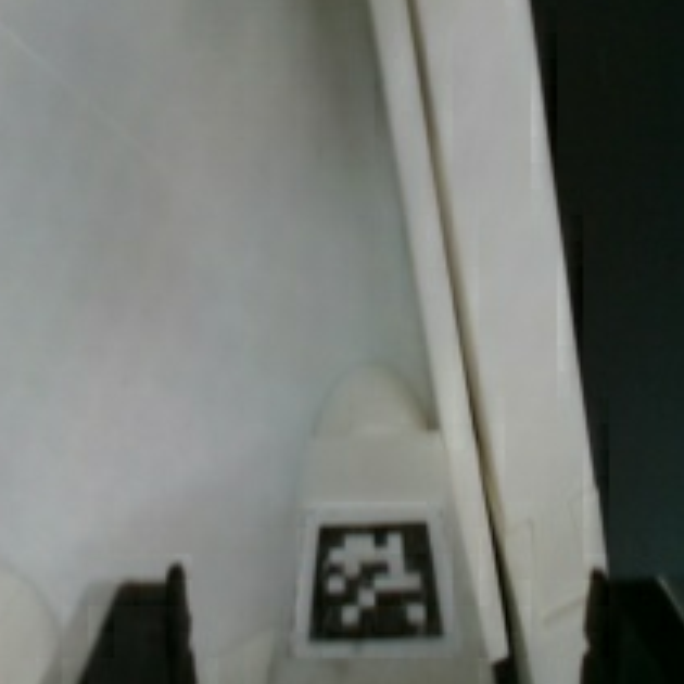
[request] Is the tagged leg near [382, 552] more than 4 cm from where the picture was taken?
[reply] Yes.
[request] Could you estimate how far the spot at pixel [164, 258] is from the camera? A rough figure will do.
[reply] 13 cm.
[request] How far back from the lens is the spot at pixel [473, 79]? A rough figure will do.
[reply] 10 cm.
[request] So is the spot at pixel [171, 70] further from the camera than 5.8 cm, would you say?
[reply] Yes.
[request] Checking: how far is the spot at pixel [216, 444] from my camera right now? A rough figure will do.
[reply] 14 cm.
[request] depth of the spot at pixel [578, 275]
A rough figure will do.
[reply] 13 cm.
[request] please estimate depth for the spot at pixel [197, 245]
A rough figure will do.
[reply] 13 cm.
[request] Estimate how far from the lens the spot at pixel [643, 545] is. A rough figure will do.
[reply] 14 cm.
